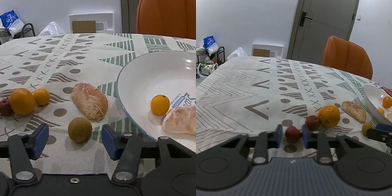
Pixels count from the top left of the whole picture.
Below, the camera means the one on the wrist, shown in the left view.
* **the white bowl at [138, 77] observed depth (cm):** 23
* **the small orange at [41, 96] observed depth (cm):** 24
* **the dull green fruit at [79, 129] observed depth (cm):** 18
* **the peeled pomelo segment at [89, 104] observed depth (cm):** 21
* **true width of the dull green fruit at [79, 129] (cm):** 3
